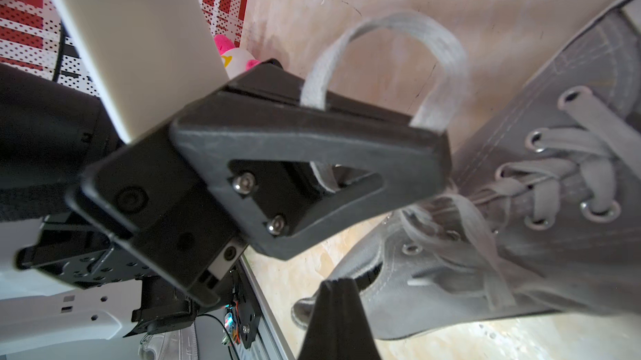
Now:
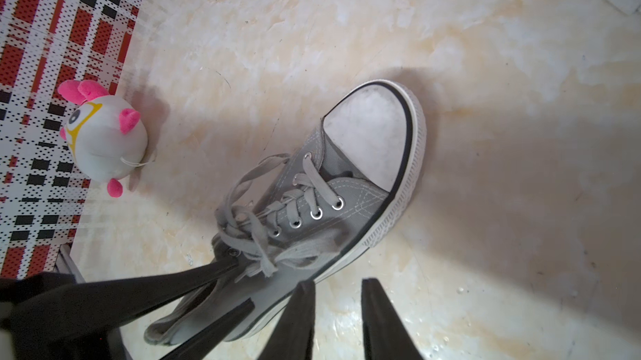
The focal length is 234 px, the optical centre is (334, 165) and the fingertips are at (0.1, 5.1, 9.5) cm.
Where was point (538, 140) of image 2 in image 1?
out of view
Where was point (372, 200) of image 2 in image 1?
out of view
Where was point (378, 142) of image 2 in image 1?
out of view
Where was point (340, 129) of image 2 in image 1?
out of view
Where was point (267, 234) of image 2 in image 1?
[494, 238]
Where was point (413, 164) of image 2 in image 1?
out of view
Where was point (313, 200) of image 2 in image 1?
[610, 184]
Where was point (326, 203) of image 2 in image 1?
out of view
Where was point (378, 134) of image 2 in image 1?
out of view
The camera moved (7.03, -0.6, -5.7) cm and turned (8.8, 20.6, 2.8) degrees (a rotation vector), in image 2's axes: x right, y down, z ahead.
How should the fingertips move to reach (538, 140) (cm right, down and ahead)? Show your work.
Same point in image 1: out of view, so can't triangulate
Depth ≈ 14.0 cm
Right of the camera = (x − centre x) × depth / focal length = (538 − 334) × 14.0 / 234 = 12.2 cm
Down from the camera = (y − centre y) × depth / focal length = (140 − 165) × 14.0 / 234 = -1.5 cm
Offset = (right, down, depth) − fingertips = (12.2, -1.5, 14.0) − (0.1, 5.1, 9.5) = (12.1, -6.6, 4.5) cm
Would closing now pinch that exact spot? no
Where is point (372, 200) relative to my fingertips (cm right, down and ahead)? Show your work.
Same point in image 1: out of view, so can't triangulate
Depth ≈ 15.1 cm
Right of the camera ≈ 2.5 cm
Down from the camera ≈ 2.1 cm
Offset = (right, down, depth) − fingertips = (2.5, 2.1, 15.1) − (0.1, 5.1, 9.5) = (2.4, -3.0, 5.6) cm
Would closing now pinch that exact spot? no
